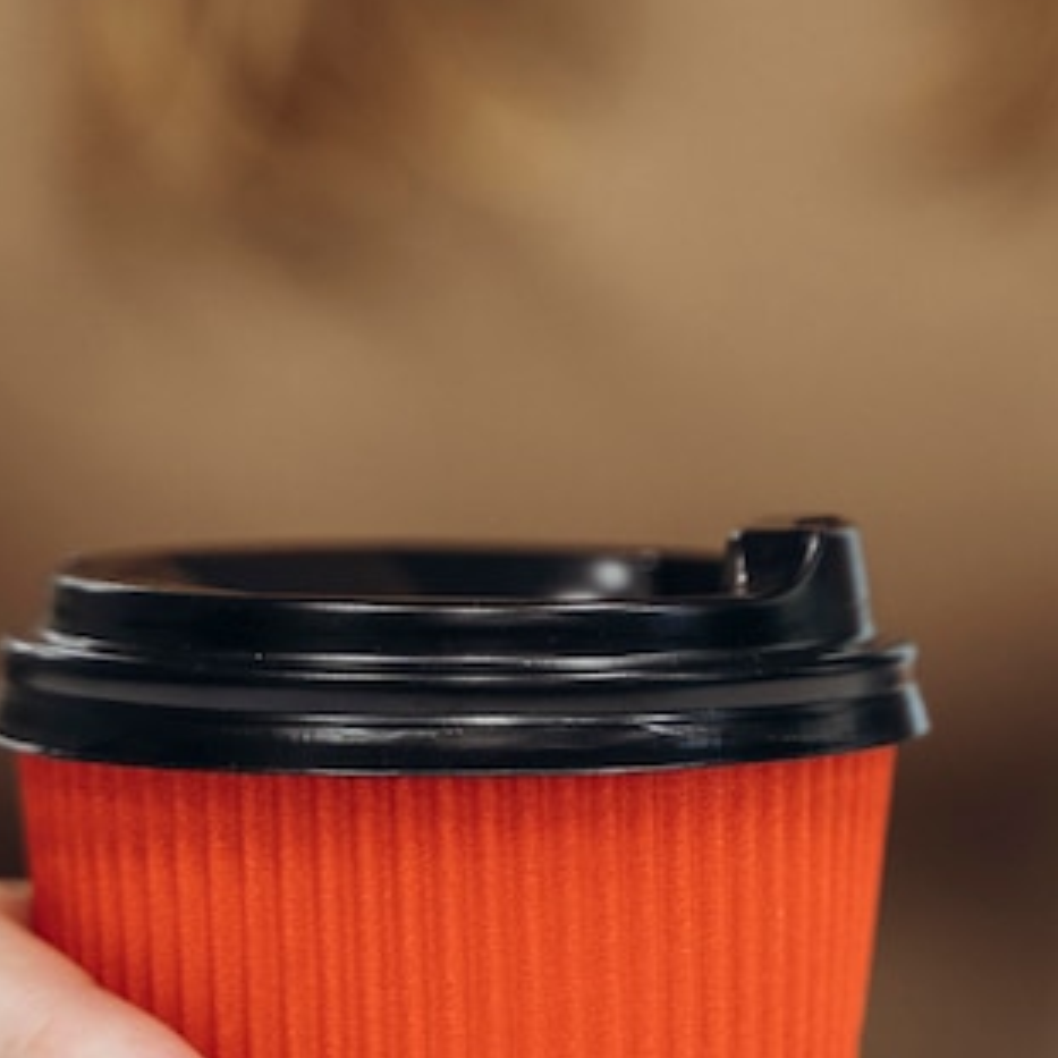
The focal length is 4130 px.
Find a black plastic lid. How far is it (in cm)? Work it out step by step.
Position in the image: (464, 661)
Opposite edges: (8, 668), (913, 654)
Apparent span = sqrt((913 - 8)^2 + (668 - 654)^2) = 905 px
True span ≈ 8.7 cm
Depth = focal length * true span / apparent span = 4130 * 8.7 / 905 = 39.7 cm
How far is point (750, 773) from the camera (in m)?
0.40
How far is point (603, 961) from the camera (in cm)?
39.9
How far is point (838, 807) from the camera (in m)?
0.41
